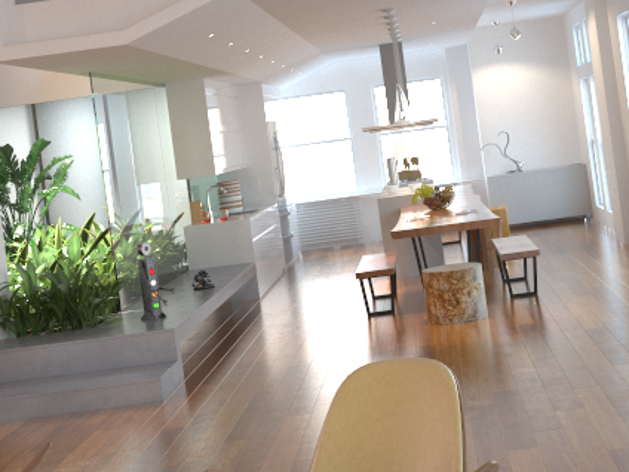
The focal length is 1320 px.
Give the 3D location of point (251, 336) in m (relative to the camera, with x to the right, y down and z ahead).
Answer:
(-0.50, 0.80, 10.79)

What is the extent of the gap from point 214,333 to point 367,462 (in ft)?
22.9

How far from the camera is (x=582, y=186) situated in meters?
17.1

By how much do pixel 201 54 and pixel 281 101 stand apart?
7111 millimetres

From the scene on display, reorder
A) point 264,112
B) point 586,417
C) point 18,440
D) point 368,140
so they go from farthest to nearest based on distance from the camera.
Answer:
point 368,140 → point 264,112 → point 18,440 → point 586,417

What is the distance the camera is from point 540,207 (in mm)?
17133

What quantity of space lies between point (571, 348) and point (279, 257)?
7.38 metres

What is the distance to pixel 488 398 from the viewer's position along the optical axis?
7.17m

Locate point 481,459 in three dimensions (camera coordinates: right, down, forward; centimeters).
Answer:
(75, 99, 595)

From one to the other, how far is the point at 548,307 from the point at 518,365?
7.19 ft

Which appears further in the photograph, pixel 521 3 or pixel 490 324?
pixel 521 3

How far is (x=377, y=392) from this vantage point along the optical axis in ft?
14.6

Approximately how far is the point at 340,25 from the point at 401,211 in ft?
6.38

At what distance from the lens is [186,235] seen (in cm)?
1336

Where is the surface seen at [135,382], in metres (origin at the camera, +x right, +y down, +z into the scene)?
(-1.12, 0.91, 8.46)

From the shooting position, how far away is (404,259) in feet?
44.0

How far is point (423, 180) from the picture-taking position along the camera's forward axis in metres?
15.4

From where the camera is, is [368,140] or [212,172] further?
[368,140]

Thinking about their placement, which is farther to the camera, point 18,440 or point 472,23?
point 472,23

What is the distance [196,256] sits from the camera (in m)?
13.4

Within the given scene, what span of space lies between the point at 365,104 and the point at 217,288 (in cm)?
747

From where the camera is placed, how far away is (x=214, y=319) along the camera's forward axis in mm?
12162

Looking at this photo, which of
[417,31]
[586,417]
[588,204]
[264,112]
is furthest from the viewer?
[588,204]
